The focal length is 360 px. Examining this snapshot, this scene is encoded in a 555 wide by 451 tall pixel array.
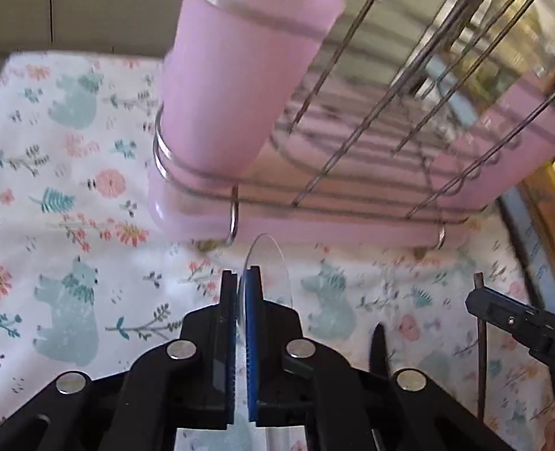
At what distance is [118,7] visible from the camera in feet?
2.461

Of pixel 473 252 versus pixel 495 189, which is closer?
pixel 495 189

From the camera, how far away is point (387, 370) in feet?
0.745

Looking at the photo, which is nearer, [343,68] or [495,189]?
[495,189]

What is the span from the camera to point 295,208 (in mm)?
220

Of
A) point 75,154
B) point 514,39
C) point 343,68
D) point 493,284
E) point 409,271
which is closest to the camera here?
point 75,154

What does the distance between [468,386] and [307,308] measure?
0.538 ft

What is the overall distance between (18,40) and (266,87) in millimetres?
1065

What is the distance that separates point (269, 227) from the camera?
0.217 meters

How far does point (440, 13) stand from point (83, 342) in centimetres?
126.4

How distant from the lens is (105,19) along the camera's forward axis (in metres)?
0.770

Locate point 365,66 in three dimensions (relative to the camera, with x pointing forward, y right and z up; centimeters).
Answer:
(112.6, 31.6, 53.9)

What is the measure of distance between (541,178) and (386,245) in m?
0.381

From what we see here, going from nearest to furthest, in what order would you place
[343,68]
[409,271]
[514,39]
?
[409,271] < [514,39] < [343,68]

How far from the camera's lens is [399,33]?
100.8 cm

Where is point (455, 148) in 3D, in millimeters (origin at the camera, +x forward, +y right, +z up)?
(248, 140, 56)

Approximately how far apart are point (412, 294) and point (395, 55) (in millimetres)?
1083

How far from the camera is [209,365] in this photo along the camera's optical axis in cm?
8.1

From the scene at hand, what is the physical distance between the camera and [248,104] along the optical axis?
0.139 metres

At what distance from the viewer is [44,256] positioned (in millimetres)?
180

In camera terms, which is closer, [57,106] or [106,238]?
[106,238]

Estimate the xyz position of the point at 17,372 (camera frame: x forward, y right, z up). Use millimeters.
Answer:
(142, -135, -85)

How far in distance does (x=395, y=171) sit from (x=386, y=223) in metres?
0.051
